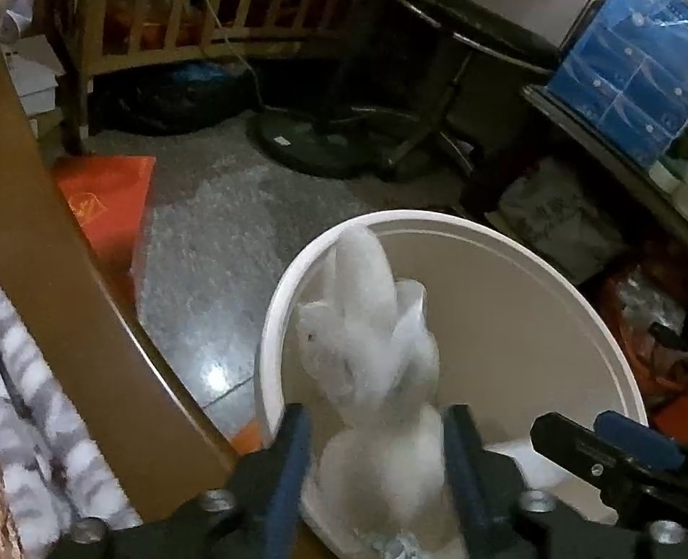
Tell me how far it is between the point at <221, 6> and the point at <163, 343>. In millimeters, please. They're about 763 mm apart.
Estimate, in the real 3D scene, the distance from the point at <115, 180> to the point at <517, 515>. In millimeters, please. I get 824 mm.
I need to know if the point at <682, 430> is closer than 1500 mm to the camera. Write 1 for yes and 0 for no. 1
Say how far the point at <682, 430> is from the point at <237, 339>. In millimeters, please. 936 mm
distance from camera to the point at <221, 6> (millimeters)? Estimated at 875 mm.
